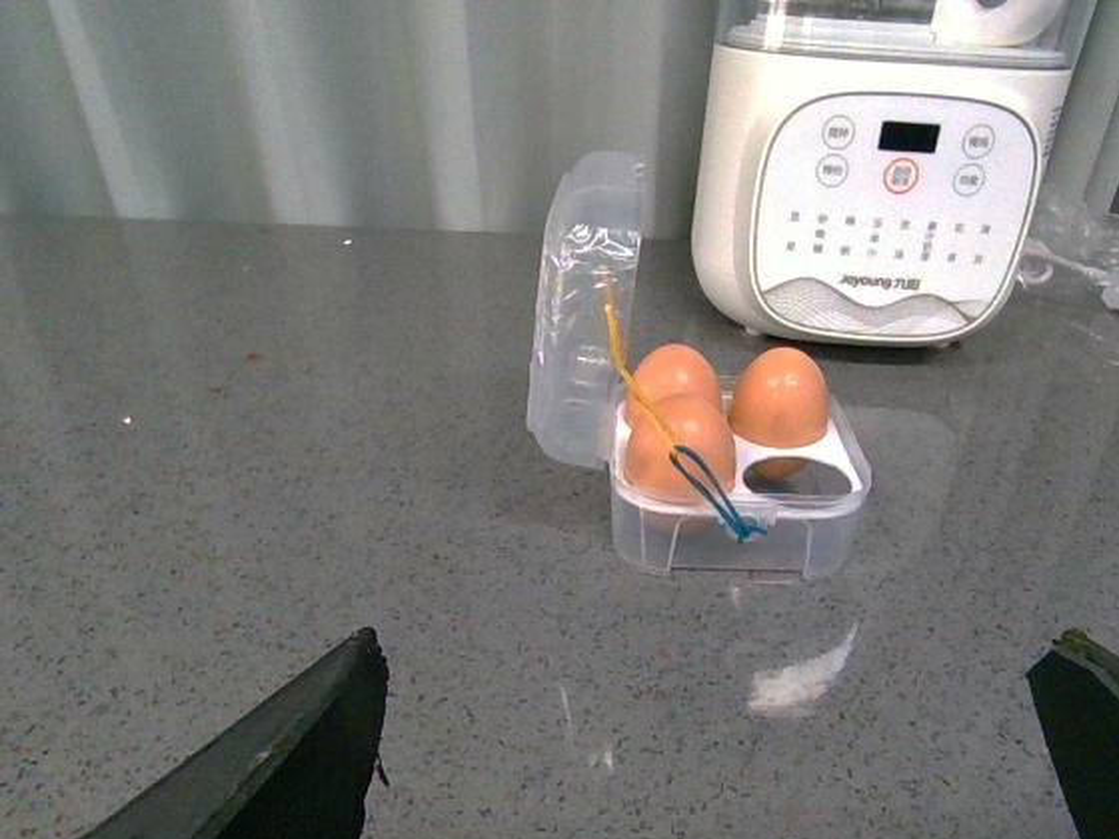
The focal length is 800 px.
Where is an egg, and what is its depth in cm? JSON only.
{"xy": [672, 370], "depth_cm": 32.6}
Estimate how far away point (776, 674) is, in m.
0.268
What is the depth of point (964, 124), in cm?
41.1
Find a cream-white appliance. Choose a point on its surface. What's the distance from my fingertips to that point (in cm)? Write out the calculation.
Where the fingertips would meet: pixel (708, 660), depth ≈ 10.2 cm
Cream-white appliance: pixel (876, 144), depth ≈ 41.8 cm
Forward = object depth - fingertip depth = 41.8 - 10.2 = 31.6 cm
Right of the fingertips ≈ 11.6 cm
Down from the fingertips ≈ -20.4 cm
Distance = √(forward² + right² + down²) = √(31.6² + 11.6² + (-20.4)²) = 39.4 cm
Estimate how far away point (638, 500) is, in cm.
29.4
